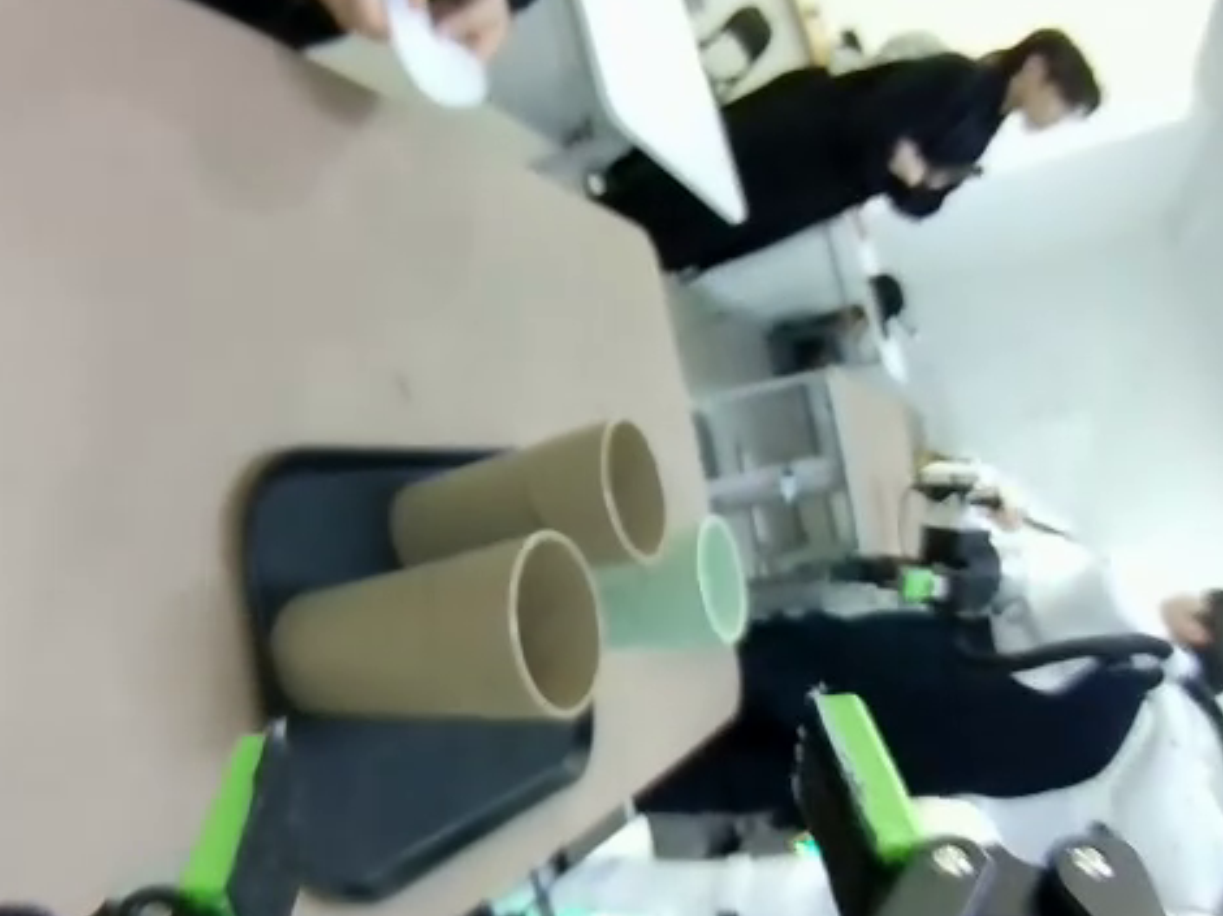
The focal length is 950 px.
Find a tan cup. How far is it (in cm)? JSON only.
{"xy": [490, 631], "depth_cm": 40.4}
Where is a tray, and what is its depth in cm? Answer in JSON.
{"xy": [396, 797], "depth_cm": 53.6}
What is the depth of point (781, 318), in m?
4.922
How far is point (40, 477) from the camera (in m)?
0.395
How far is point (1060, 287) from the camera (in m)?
4.364
